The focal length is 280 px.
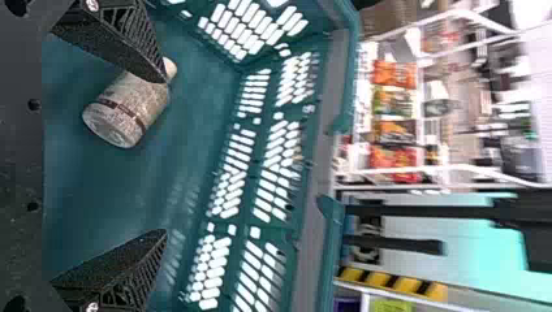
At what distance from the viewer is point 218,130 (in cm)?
49.8

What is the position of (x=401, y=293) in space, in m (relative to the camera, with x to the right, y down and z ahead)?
(0.725, 0.828, 1.675)

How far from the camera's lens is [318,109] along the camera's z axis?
14.61 inches

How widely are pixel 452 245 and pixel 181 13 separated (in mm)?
1903

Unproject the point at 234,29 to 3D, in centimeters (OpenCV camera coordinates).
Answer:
(-7.2, -20.0, 44.8)

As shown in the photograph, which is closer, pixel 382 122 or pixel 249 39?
pixel 249 39

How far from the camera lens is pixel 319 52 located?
16.16 inches

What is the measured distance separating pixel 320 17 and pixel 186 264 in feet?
1.344

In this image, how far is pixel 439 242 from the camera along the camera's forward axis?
1306 mm

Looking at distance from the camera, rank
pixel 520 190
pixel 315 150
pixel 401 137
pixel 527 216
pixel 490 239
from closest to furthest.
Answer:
pixel 315 150, pixel 527 216, pixel 520 190, pixel 401 137, pixel 490 239

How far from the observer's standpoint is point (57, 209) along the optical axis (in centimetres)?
32.2

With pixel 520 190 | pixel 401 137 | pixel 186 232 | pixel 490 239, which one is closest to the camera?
pixel 186 232

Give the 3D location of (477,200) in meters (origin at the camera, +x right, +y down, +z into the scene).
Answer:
(1.197, 0.281, 1.703)

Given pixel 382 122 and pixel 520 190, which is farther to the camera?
pixel 382 122

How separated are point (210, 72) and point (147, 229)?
27.8 cm

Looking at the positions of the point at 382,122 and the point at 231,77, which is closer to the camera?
the point at 231,77

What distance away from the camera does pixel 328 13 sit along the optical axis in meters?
0.370

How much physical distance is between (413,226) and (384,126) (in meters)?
0.876

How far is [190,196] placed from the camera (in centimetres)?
44.7

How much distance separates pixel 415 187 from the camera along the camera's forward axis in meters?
1.273

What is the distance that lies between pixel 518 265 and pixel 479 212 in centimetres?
78.8

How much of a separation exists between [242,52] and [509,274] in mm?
1814

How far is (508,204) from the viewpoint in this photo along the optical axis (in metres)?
0.979
